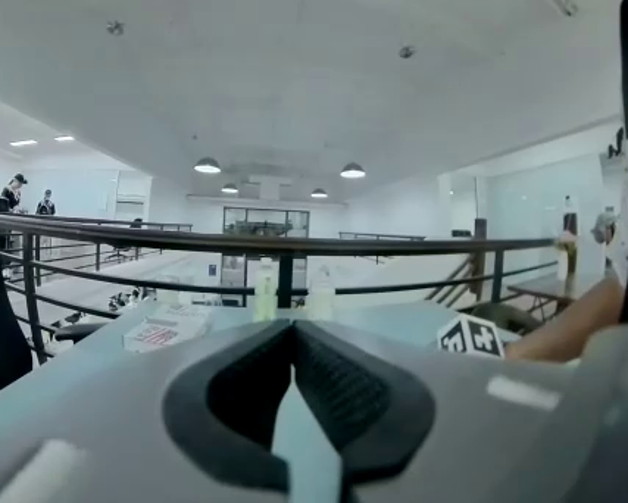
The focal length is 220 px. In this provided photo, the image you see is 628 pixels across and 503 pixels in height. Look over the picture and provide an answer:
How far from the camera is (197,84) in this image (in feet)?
9.843

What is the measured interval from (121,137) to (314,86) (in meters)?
3.814

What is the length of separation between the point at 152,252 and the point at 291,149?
17.214 ft

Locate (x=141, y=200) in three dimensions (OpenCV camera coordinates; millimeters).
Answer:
(-4709, -1247, 4938)

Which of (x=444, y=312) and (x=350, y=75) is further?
(x=350, y=75)

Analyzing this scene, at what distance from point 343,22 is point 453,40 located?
1.671 m

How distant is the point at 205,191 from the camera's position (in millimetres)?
7411

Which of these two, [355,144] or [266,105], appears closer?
[266,105]

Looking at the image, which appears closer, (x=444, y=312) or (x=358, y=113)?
(x=444, y=312)

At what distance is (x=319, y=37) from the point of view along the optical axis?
7.423 feet

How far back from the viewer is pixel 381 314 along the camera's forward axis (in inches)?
36.70

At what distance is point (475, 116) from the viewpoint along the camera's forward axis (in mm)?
2845

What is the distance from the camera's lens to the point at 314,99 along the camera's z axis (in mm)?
3837

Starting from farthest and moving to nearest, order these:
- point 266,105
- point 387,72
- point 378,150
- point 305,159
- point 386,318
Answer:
1. point 305,159
2. point 378,150
3. point 266,105
4. point 387,72
5. point 386,318

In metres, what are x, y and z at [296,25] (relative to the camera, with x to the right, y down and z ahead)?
(-0.155, -2.971, 2.033)

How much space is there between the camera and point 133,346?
424 millimetres

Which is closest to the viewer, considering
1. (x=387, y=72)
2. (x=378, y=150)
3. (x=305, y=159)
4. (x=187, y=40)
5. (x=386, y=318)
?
(x=386, y=318)

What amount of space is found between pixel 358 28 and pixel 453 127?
7.880 ft

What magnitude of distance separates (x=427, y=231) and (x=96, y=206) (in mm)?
8321

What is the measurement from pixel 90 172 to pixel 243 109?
481.1cm

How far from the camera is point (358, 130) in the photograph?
16.720 ft

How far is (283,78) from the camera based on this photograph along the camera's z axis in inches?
124.90

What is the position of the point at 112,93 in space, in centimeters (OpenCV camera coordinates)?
(-320.5, -241.2, 212.2)
